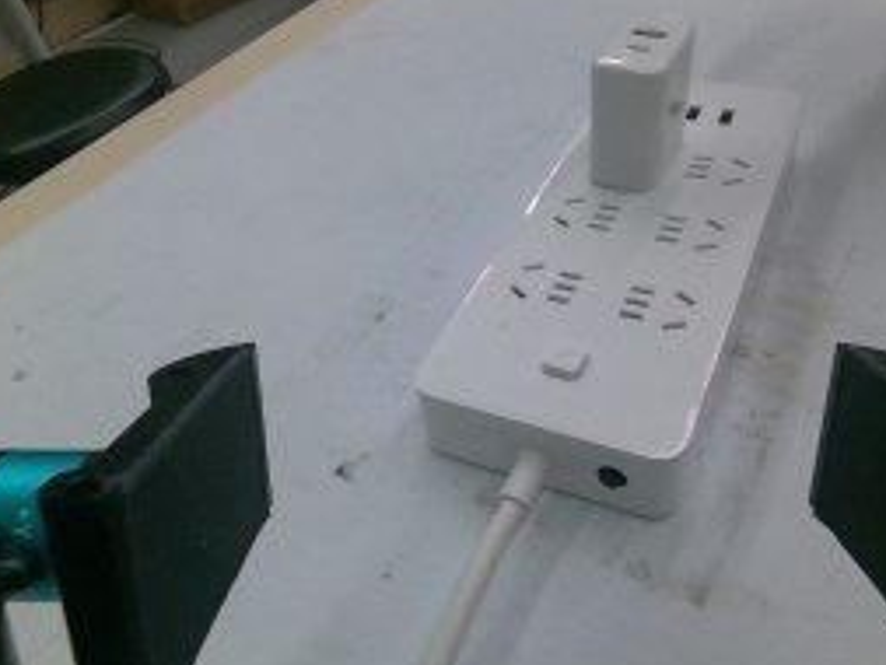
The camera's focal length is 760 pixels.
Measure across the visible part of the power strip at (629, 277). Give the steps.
True size ≈ 8.3 cm
Edge pixels: (511, 240), (732, 310)
Size in the image = √((732 - 511)² + (310 - 240)²) = 232 px
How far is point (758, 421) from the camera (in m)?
0.250
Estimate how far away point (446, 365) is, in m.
0.242
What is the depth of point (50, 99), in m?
1.085
